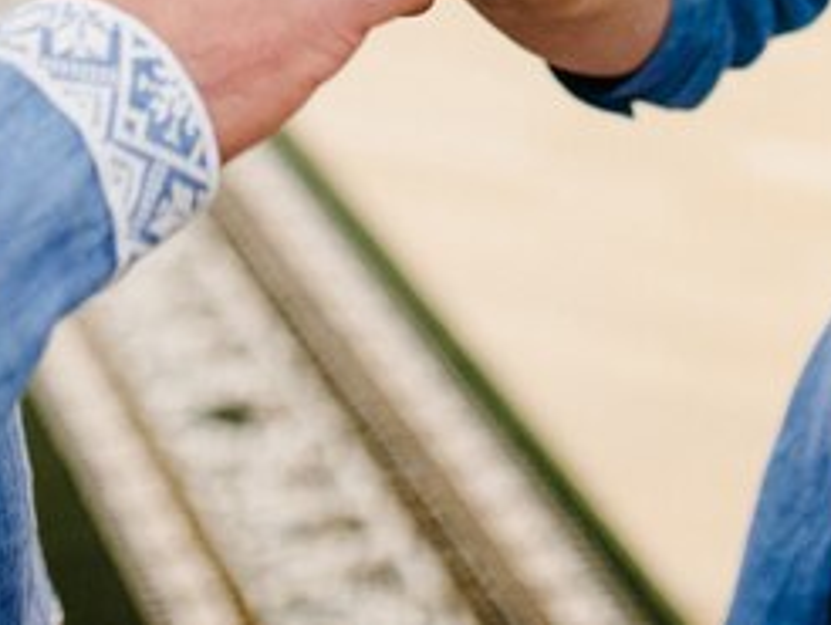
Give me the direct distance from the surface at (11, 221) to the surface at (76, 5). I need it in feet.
About 0.3 feet
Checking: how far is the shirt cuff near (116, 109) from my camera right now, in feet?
About 4.7 feet
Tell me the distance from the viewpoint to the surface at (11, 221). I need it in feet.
About 4.6 feet
